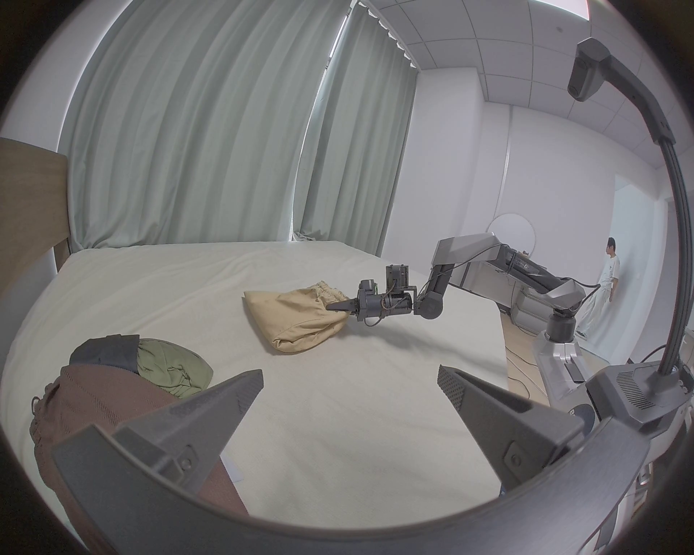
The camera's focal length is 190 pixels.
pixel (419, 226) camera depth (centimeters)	212.2
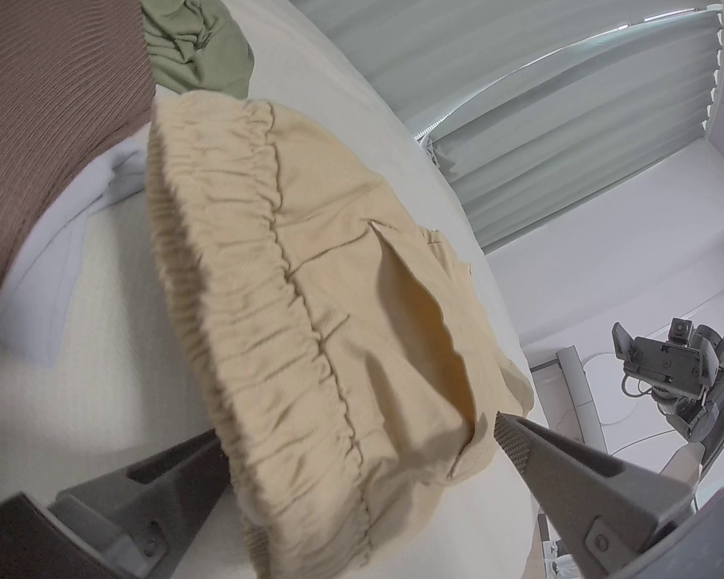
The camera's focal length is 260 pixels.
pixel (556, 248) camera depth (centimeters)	177.7
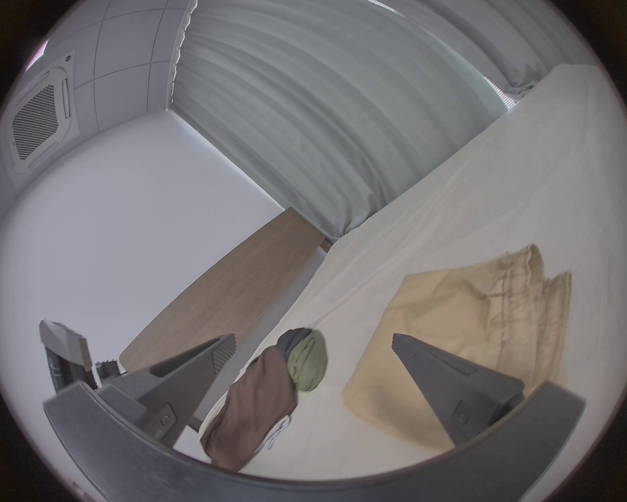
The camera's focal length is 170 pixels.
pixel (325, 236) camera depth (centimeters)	135.4
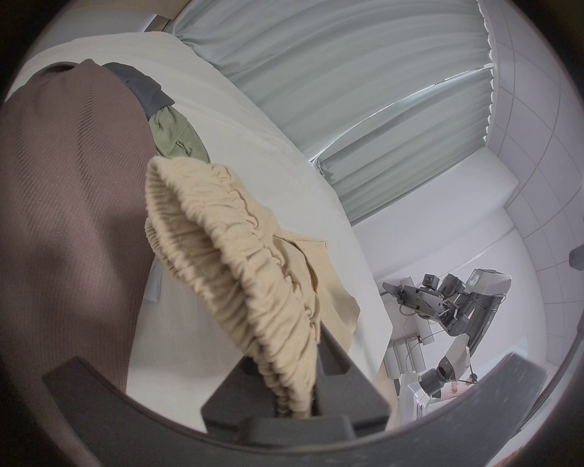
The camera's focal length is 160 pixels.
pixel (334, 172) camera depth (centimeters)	150.3
